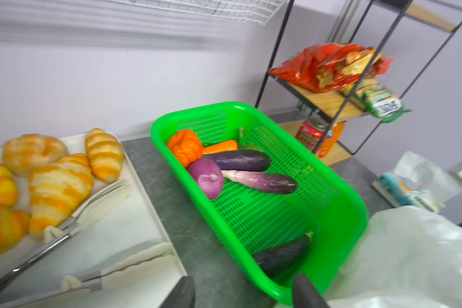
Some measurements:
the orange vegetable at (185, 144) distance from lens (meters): 0.362
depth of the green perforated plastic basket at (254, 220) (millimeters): 392
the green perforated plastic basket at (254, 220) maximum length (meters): 0.370
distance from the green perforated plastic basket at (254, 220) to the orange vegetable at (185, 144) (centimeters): 18.7
